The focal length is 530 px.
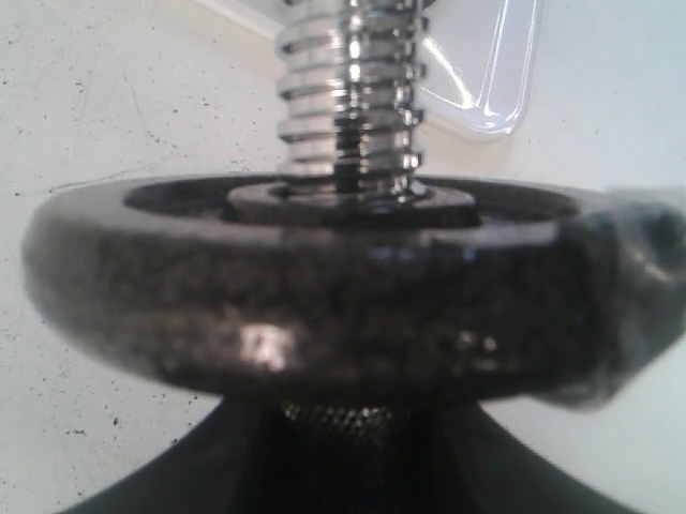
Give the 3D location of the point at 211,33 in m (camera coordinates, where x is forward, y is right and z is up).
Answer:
(0.211, -0.051, 0.079)

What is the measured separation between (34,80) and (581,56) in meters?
0.273

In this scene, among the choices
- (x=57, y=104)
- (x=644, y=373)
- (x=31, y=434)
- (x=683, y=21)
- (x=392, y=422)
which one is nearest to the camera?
(x=392, y=422)

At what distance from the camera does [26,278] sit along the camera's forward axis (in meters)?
0.159

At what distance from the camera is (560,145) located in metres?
0.275

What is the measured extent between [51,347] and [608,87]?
0.994ft

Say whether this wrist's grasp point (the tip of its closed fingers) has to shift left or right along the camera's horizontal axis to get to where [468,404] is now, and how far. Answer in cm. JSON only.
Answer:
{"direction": "right", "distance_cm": 1.9}

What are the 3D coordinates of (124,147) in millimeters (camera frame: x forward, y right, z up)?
(186, -76, 30)

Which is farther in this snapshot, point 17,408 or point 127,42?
point 127,42

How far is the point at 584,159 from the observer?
0.917ft

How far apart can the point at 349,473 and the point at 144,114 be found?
0.153 m

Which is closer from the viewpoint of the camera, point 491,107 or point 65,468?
point 65,468

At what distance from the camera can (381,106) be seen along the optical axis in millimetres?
84

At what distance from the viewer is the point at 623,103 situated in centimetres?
30.5

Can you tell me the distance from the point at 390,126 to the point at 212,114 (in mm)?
133

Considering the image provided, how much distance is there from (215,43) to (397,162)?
151 mm

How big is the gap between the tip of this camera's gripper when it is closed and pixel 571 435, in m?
0.155

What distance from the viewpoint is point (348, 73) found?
0.270ft

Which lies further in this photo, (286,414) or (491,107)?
(491,107)

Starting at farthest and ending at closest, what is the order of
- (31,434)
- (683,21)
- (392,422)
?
(683,21)
(31,434)
(392,422)

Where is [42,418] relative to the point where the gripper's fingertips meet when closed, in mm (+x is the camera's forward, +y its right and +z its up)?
(36, -89, -22)

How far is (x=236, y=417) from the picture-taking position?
82 mm

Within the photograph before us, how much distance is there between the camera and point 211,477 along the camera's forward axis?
0.066 m

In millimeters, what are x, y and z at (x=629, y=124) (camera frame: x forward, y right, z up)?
(302, 164, 62)

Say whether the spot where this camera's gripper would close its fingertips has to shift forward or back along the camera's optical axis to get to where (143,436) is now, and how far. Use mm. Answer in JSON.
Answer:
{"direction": "forward", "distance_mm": 45}

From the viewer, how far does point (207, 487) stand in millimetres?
63

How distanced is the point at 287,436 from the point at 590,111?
271 millimetres
